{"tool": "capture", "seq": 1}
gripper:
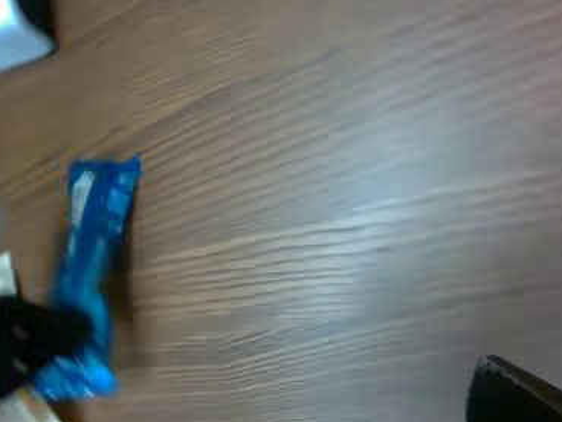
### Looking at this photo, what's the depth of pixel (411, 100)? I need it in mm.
354 millimetres

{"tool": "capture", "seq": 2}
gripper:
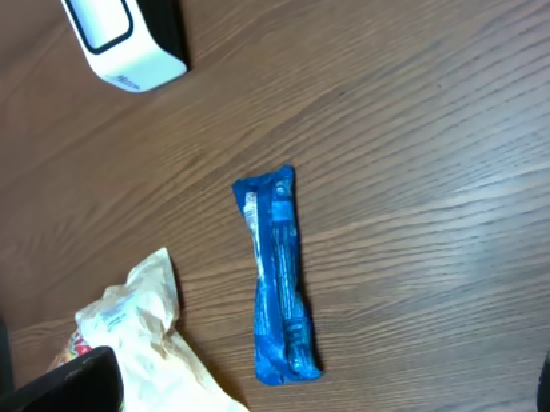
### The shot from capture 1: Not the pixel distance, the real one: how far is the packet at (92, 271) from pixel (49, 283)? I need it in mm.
88 millimetres

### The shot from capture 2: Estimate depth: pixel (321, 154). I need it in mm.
394 millimetres

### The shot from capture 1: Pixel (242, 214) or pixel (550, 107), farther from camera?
Pixel (242, 214)

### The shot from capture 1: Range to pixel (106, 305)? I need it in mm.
416 millimetres

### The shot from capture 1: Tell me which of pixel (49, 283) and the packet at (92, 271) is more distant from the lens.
Pixel (49, 283)

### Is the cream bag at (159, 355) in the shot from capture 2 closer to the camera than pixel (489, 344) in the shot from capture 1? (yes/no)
No

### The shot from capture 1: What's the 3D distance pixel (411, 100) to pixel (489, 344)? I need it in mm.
170 millimetres

